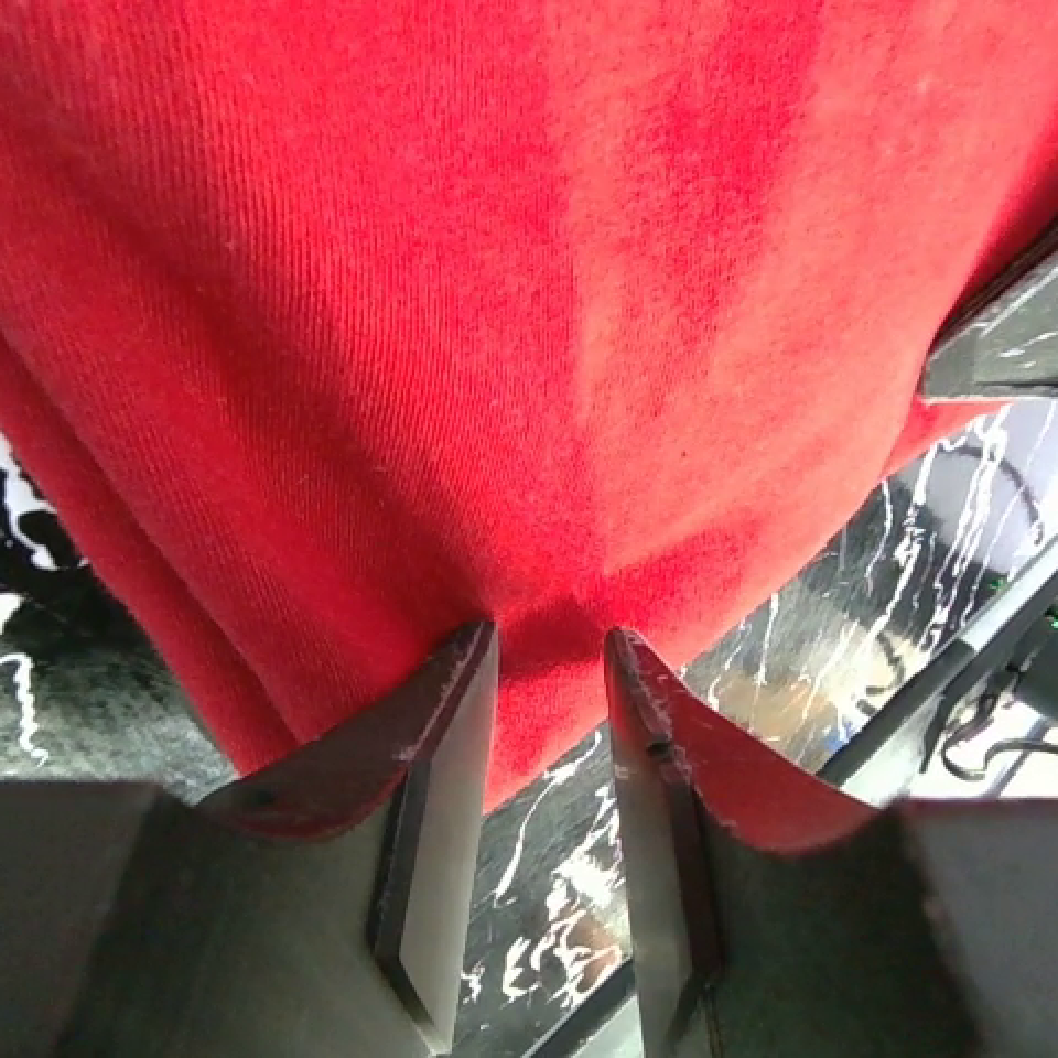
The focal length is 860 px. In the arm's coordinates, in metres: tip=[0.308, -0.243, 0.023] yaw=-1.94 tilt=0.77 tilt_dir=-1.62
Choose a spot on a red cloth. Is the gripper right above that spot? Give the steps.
Red cloth: pixel (508, 333)
Going straight down, the gripper lands at: (540, 646)
Error right in the picture ~ -0.004 m
Error up in the picture ~ 0.058 m
Picture right, in the arm's axes = (cos(yaw), sin(yaw)) = (cos(-1.94), sin(-1.94)) = (-0.361, -0.933)
Picture up, in the arm's axes = (-sin(yaw), cos(yaw)) = (0.933, -0.361)
Move = error right * picture right + error up * picture up = -0.004 * (-0.361, -0.933) + 0.058 * (0.933, -0.361) = (0.056, -0.017) m
New position = tip + move = (0.308, -0.243) + (0.056, -0.017) = (0.364, -0.260) m
Length of the move = sqrt(0.056**2 + (-0.017)**2) = 0.059 m
Lined up (within 0.02 m)? 0.059 >= 0.02, so no
